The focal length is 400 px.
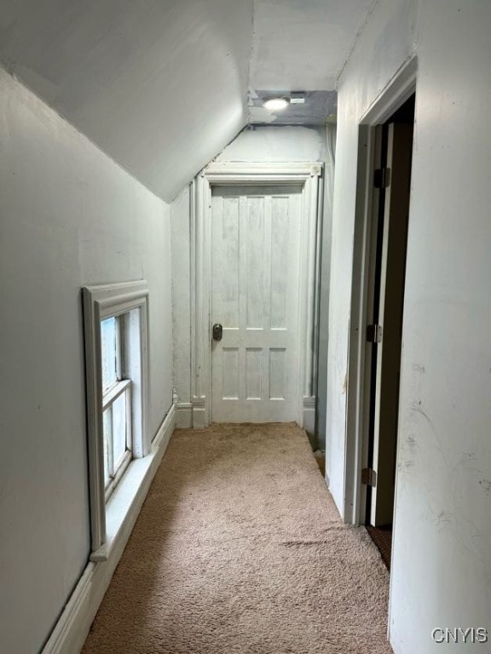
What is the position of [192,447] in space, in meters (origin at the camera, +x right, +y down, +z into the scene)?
(-0.40, 0.90, 2.96)

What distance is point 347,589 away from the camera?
5.31 feet

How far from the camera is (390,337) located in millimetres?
1894

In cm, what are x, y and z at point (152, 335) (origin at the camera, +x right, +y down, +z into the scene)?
(-60, 5, 255)

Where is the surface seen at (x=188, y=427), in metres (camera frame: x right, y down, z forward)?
(-0.47, 0.84, 3.32)

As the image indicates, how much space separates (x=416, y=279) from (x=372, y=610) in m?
1.27

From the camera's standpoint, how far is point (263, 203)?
10.6 feet

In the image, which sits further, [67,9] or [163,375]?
[163,375]

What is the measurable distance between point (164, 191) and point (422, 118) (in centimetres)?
190

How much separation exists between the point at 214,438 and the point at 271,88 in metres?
2.47

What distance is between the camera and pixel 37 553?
1.09m

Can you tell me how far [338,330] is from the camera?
2.18 m

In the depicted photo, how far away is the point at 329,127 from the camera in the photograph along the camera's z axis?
306 centimetres

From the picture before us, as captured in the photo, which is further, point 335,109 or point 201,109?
point 335,109

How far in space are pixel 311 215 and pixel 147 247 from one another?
54.7 inches

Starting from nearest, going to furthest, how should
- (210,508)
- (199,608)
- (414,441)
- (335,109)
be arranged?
(414,441) → (199,608) → (210,508) → (335,109)

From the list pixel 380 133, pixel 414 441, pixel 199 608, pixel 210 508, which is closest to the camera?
pixel 414 441

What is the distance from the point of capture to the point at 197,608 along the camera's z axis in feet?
4.96

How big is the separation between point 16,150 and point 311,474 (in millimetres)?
2341

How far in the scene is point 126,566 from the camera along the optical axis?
67.7 inches

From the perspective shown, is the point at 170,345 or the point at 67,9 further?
the point at 170,345

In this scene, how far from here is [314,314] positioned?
10.4ft

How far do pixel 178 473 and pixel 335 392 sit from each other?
1.14 metres
